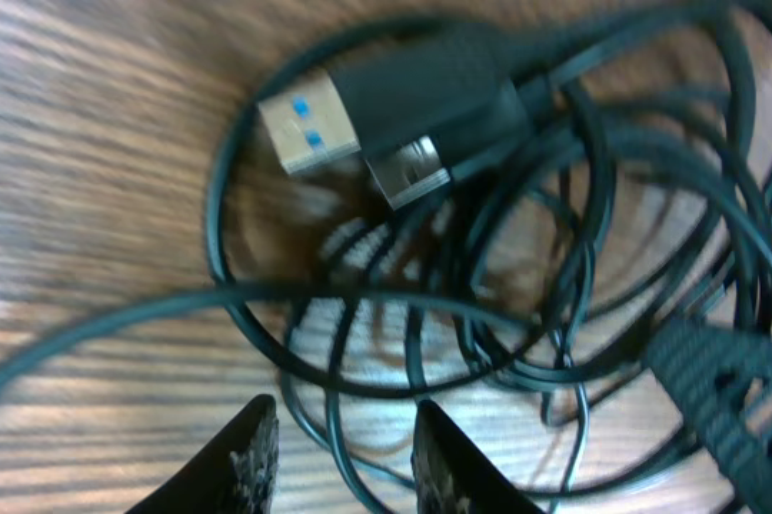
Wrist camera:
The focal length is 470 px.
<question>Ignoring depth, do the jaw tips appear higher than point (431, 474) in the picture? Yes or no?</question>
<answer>yes</answer>
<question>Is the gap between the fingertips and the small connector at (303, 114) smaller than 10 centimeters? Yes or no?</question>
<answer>yes</answer>
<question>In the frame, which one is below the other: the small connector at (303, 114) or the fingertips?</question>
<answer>the fingertips</answer>
